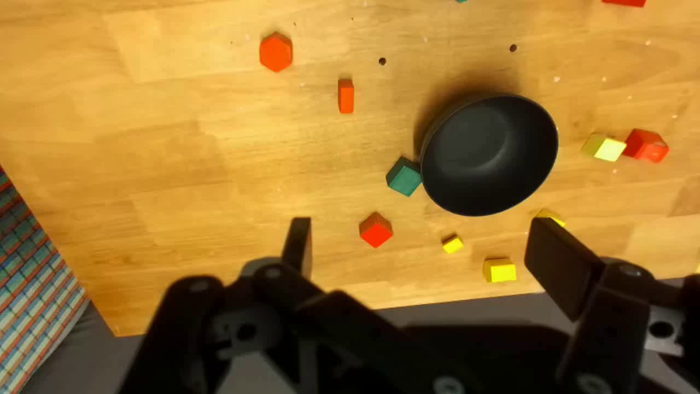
Q1. need width of the bowl
Reply in plain English.
A1. I'd put it at 176 mm.

Q2. Estimate, in the real 3D scene, the distance from the bowl @ (486,156) to the red cube @ (377,231). Reply in plain English.
A2. They're about 190 mm apart.

Q3. depth of the bowl
Reply in plain English.
A3. 563 mm from the camera.

